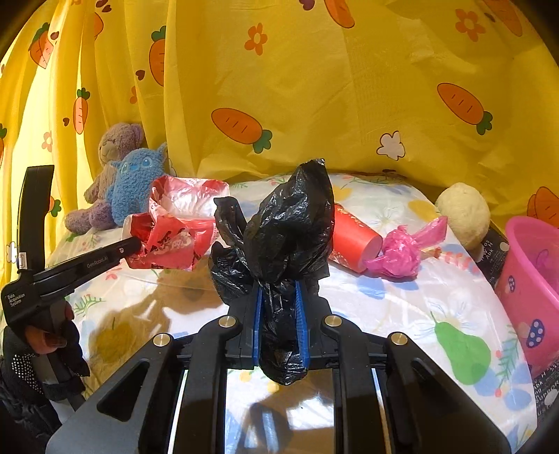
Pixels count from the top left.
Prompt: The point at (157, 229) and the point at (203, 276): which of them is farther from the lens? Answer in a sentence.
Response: I'd go with the point at (203, 276).

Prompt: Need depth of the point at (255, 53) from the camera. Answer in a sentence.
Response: It's about 36.8 cm away.

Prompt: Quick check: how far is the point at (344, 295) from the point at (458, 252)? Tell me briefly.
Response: Just about 19.6 cm.

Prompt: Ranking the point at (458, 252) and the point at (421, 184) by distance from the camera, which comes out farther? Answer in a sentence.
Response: The point at (421, 184) is further.

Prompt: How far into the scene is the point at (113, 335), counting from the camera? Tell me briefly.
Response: 18.9 cm.

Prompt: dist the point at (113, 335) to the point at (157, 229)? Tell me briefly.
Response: Around 17.3 cm, point to point.

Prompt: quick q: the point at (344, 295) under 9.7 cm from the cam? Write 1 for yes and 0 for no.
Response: 0

